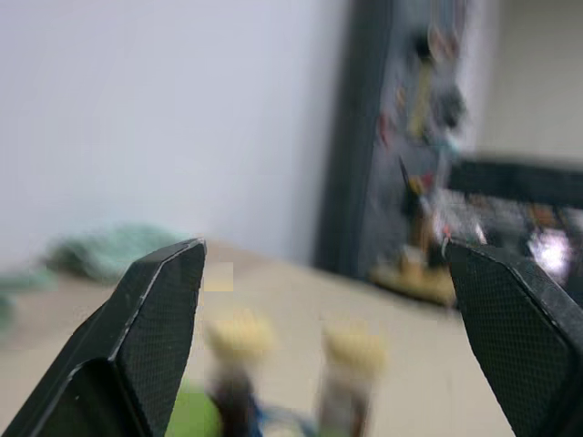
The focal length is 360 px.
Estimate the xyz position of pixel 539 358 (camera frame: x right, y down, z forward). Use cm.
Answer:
(4.5, 2.5, 6.4)

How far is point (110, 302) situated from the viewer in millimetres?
66

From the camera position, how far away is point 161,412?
70mm

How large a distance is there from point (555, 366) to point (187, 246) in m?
0.08

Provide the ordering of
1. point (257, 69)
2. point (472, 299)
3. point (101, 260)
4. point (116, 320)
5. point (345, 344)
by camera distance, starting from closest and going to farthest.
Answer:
1. point (116, 320)
2. point (472, 299)
3. point (345, 344)
4. point (101, 260)
5. point (257, 69)

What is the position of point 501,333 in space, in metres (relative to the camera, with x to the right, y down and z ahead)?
(0.044, 0.024, 0.075)

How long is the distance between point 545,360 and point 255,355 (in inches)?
6.32

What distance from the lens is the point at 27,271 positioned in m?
0.51

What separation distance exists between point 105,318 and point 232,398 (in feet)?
0.54

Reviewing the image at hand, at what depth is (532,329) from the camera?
0.216 ft

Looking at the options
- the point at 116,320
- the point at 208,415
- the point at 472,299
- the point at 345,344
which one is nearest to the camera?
the point at 116,320

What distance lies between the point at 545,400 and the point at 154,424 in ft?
0.23

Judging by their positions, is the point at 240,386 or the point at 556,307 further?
the point at 240,386

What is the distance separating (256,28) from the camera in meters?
0.81

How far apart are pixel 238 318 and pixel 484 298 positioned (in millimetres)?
155

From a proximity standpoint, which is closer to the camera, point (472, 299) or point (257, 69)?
point (472, 299)

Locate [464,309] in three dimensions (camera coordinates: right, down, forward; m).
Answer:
(0.044, 0.023, 0.091)

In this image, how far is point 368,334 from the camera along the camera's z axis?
19.8cm

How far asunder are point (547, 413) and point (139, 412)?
7.1 cm

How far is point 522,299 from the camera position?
0.223 feet

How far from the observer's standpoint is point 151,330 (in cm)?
6.7

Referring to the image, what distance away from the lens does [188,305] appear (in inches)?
3.39
